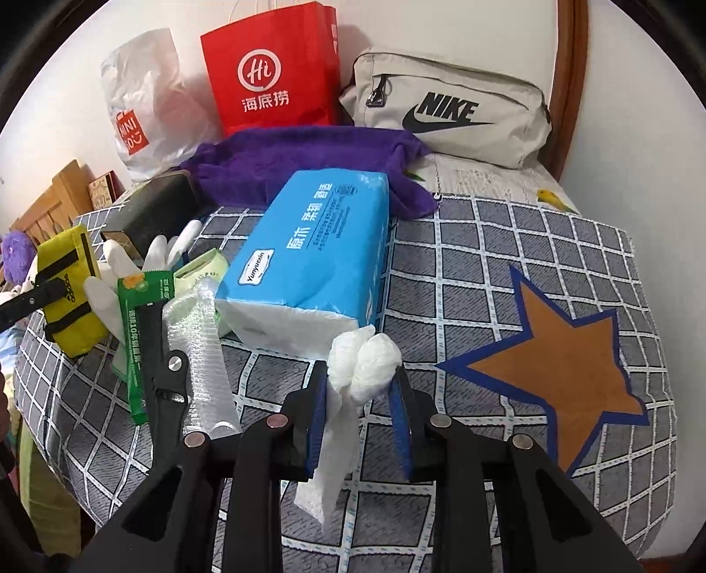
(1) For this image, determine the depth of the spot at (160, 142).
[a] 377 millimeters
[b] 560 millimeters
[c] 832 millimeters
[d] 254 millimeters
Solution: a
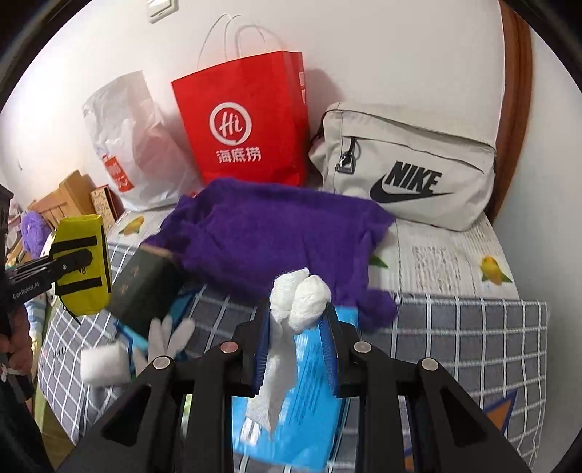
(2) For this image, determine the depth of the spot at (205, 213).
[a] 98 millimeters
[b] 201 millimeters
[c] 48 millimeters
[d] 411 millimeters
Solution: d
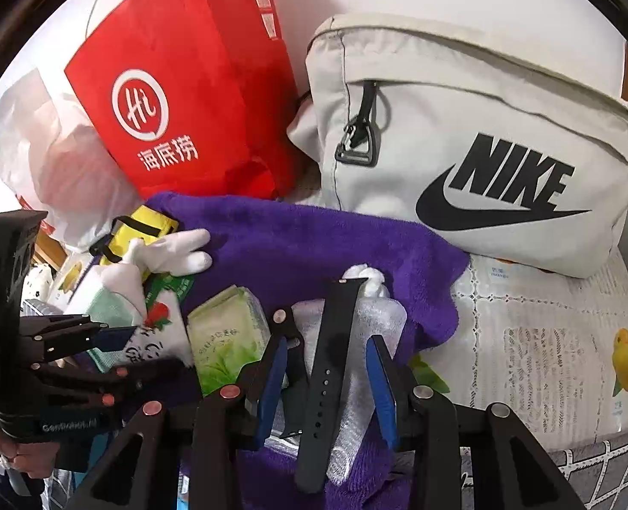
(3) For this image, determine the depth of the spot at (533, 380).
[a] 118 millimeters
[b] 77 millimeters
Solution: a
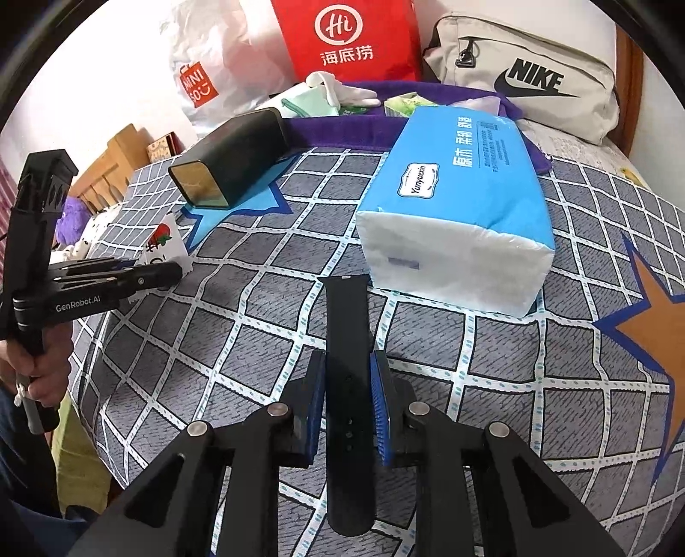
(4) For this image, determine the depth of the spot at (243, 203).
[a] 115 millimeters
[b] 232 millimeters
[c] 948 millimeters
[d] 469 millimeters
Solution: b
